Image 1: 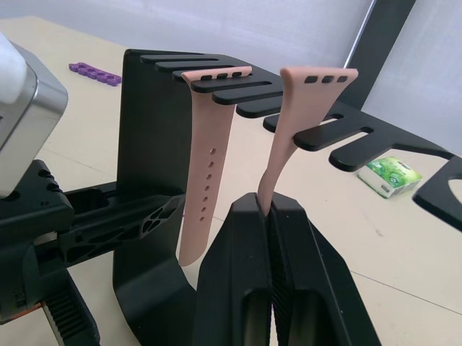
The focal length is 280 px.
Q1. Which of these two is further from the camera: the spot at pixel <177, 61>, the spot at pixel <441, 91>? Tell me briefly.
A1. Probably the spot at pixel <441, 91>.

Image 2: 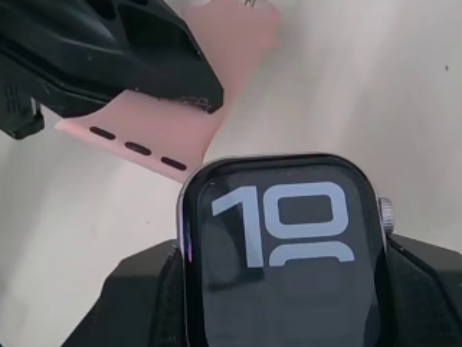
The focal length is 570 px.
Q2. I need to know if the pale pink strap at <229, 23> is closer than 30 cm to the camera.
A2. yes

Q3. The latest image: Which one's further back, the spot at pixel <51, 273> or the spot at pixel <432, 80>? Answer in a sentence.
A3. The spot at pixel <51, 273> is more distant.

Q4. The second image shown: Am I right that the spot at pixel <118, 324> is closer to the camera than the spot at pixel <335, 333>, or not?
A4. yes

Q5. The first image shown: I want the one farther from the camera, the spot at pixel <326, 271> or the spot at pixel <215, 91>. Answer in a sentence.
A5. The spot at pixel <215, 91> is more distant.

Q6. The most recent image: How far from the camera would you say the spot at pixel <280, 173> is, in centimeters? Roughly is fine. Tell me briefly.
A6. 10 cm from the camera.

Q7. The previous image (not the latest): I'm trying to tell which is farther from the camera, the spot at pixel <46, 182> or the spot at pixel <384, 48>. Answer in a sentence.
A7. The spot at pixel <384, 48> is deeper.

